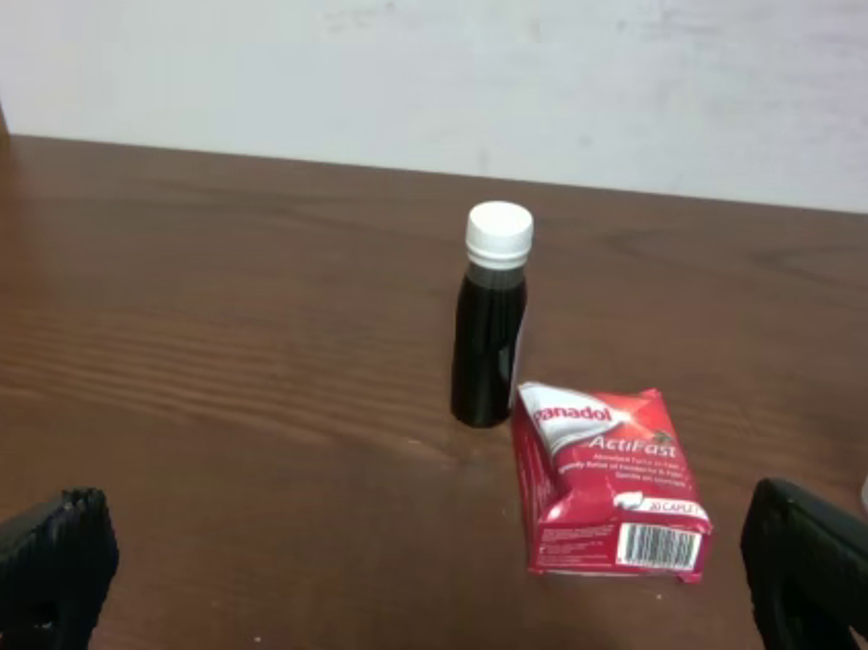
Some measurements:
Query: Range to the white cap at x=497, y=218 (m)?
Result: Its depth is about 0.302 m.
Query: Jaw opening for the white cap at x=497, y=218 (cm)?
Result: 2.8 cm wide.
